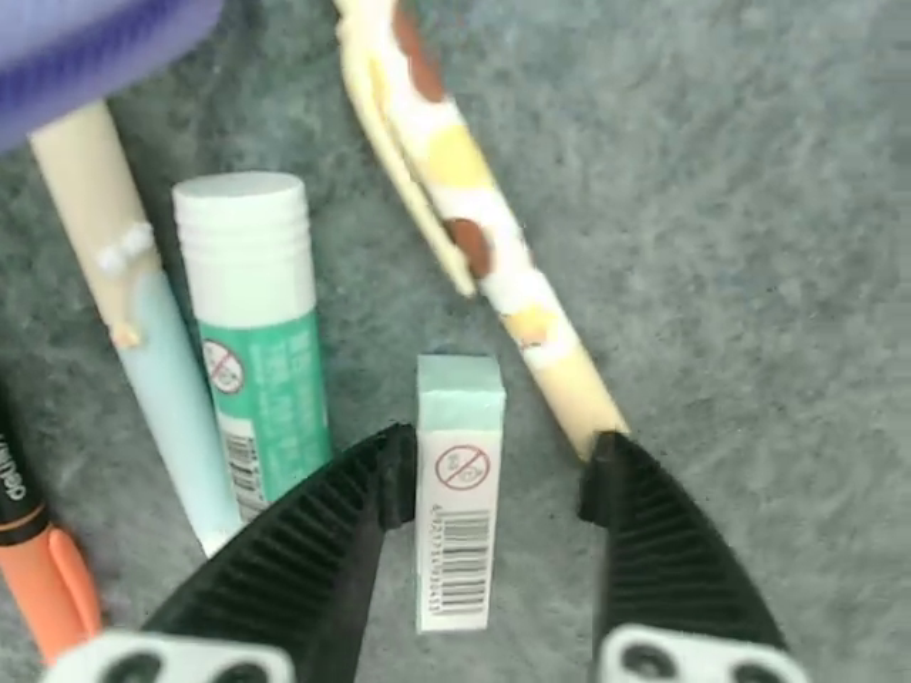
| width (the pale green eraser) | 15 millimetres |
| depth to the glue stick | 98 millimetres |
